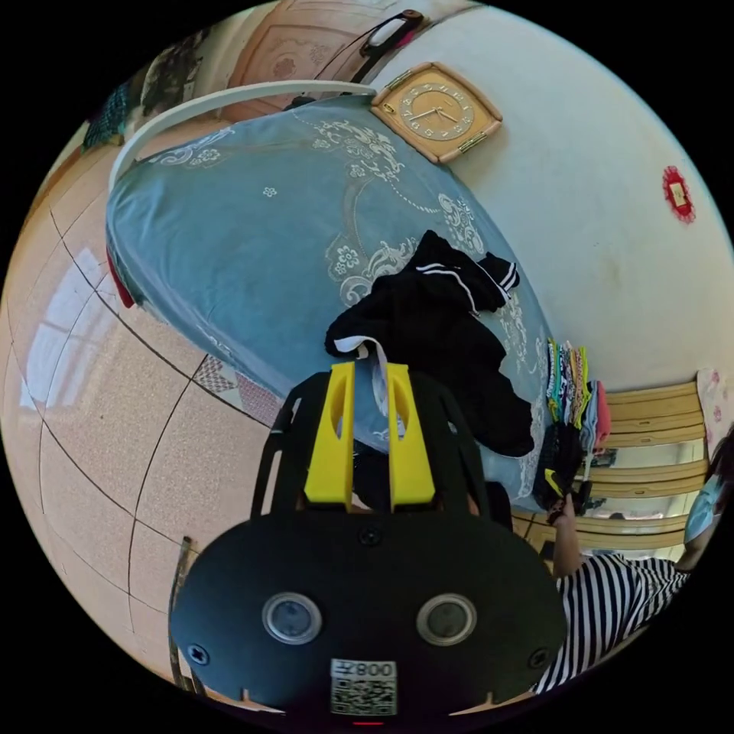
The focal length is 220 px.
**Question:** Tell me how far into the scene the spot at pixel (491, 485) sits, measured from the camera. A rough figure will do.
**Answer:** 0.50 m

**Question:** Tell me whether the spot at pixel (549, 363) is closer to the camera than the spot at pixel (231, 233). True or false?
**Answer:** false

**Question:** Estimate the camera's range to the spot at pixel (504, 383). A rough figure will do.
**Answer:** 0.50 m

